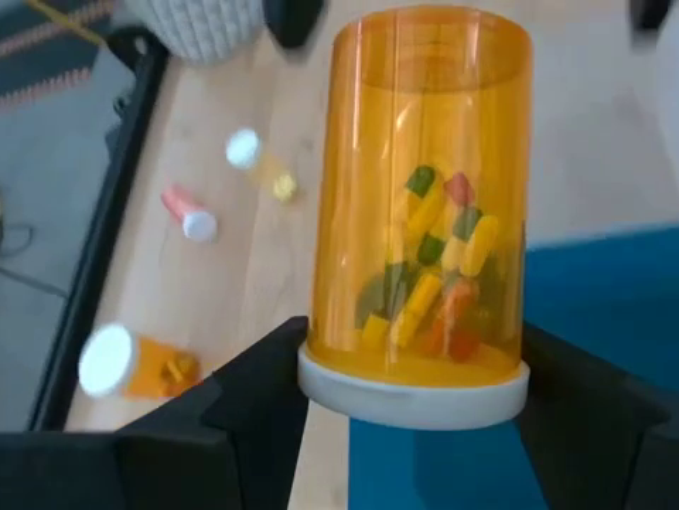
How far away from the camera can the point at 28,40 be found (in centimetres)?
303.0

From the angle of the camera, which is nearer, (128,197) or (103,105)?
(128,197)

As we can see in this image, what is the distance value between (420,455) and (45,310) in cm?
203.9

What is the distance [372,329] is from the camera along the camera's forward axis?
76 mm

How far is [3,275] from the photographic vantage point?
211.2 cm

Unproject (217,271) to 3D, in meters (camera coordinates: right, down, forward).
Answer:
(-0.098, 0.013, 0.375)

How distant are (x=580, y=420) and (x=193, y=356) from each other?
320 millimetres

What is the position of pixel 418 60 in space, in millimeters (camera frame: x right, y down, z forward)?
(14, -33, 78)

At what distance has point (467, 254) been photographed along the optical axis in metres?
0.076

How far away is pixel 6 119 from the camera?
271.6cm

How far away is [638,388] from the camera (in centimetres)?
6.6

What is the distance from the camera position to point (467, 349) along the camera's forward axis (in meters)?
0.075

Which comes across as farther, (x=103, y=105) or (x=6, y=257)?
(x=103, y=105)

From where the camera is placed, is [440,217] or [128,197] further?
[128,197]

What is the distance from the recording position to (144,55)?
523 millimetres

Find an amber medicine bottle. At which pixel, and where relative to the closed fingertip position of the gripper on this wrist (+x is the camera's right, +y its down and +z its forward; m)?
(422,213), offset (-0.003, -0.027, -0.032)

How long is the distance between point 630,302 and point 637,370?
36mm

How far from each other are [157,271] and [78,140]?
225.3 centimetres
